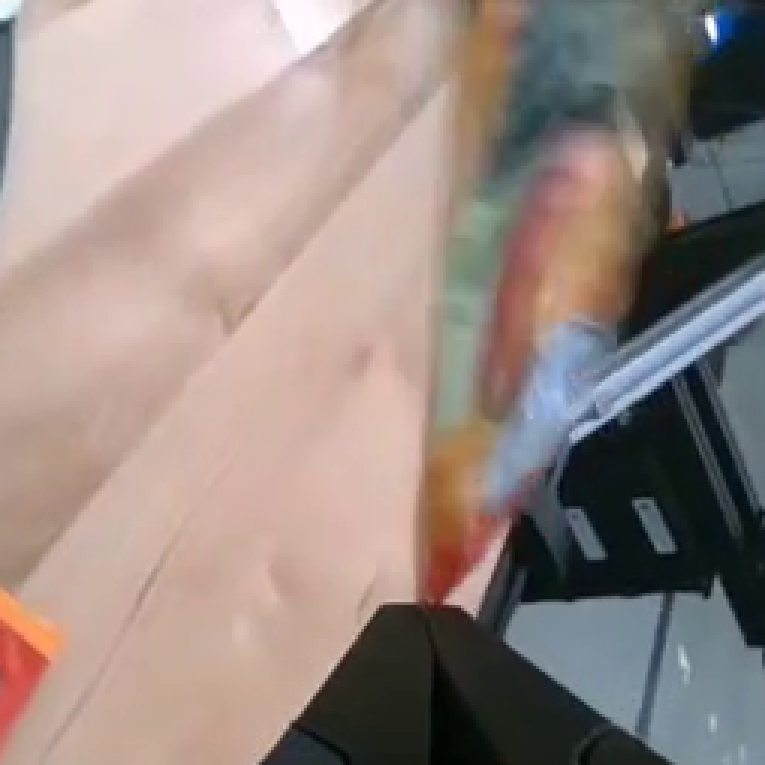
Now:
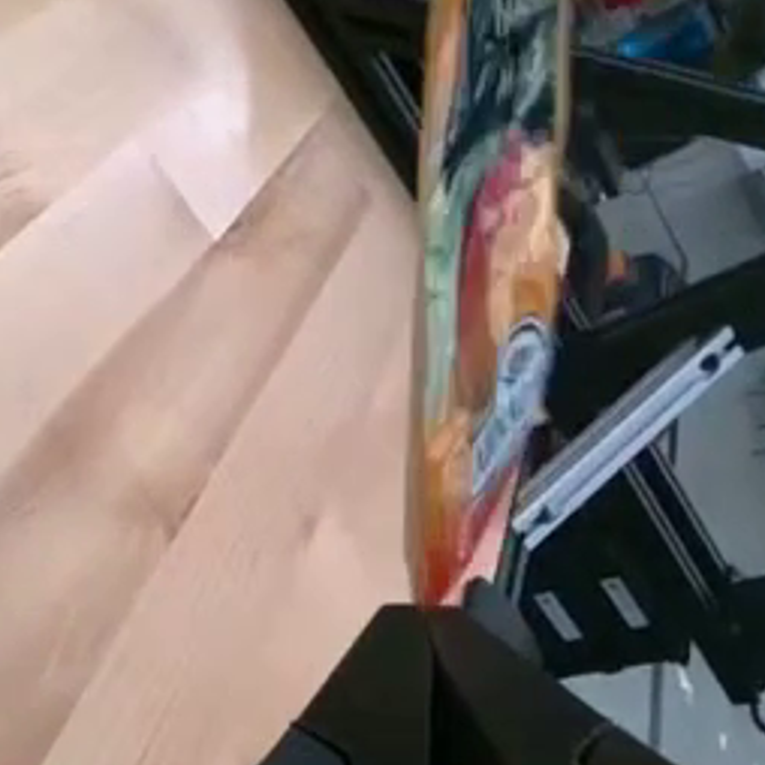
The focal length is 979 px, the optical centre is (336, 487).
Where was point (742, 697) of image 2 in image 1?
[757, 639]
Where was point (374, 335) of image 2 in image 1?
[447, 194]
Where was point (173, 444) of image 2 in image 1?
[240, 242]
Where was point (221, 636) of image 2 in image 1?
[266, 441]
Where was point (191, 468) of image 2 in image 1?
[255, 270]
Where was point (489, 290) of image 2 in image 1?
moved
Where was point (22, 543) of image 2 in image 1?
[82, 296]
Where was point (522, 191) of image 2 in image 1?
moved
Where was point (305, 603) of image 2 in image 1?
[351, 433]
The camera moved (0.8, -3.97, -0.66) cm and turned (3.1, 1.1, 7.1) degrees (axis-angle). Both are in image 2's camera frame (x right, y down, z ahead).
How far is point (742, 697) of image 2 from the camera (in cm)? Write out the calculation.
In image 1: (757, 639)
Lens distortion: small
With the camera's turn undone = (757, 639) rotated by (-3.1, -1.1, -7.1) degrees = (757, 640)
Parallax in y = 640 - 697 = -57 px
Pixels from centre = 640 - 487 = 153 px
Depth = (focal length × move down - pixels from centre × move ahead) / parallax = (979 × (-3.97) - 153 × (-0.66)) / (-57) = (-3886.63 - (-100.98)) / (-57) = -3785.65 / (-57) = 66.4 cm
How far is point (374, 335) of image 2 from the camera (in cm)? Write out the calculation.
In image 1: (447, 194)
Lens distortion: small
With the camera's turn undone = (447, 194) rotated by (-3.1, -1.1, -7.1) degrees = (393, 241)
Parallax in y = 241 - 335 = -94 px
Pixels from centre = 241 - 487 = -246 px
Depth = (focal length × move down - pixels from centre × move ahead) / parallax = (979 × (-3.97) - (-246) × (-0.66)) / (-94) = (-3886.63 - 162.36) / (-94) = -4048.99 / (-94) = 43.1 cm
